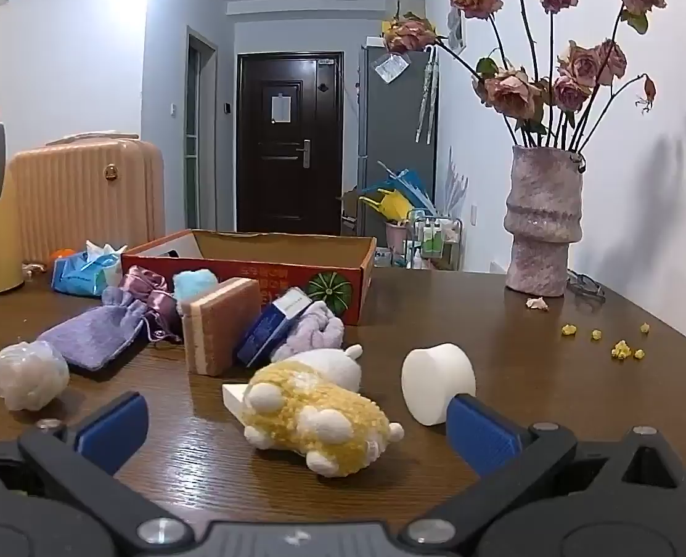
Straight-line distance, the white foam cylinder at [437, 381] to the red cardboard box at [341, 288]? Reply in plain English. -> The distance separating the white foam cylinder at [437, 381] and the red cardboard box at [341, 288] is roughly 239 millimeters.
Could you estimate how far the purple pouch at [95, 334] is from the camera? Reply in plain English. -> The range from the camera to the purple pouch at [95, 334] is 405 millimeters.
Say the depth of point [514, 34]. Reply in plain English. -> The camera depth at point [514, 34] is 1377 millimeters.
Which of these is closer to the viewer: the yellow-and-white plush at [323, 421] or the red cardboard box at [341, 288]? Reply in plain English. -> Between the red cardboard box at [341, 288] and the yellow-and-white plush at [323, 421], the nearer to the camera turns out to be the yellow-and-white plush.
